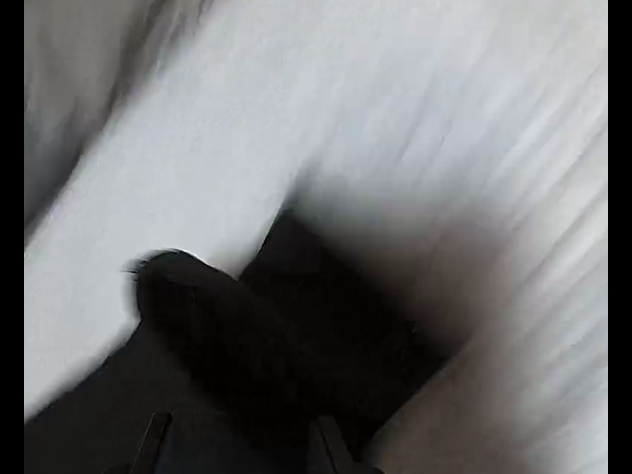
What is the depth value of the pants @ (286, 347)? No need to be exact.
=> 16 cm
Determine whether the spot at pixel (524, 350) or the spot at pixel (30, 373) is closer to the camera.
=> the spot at pixel (524, 350)
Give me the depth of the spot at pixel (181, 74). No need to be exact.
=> 33 cm
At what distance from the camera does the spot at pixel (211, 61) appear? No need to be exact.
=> 31 cm
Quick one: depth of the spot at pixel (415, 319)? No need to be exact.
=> 16 cm
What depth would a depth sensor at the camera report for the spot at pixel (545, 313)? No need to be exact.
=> 14 cm
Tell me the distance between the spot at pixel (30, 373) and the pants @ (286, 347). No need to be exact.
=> 28 cm
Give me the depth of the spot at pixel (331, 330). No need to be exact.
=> 18 cm
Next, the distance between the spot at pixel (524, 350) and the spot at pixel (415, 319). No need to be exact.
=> 4 cm
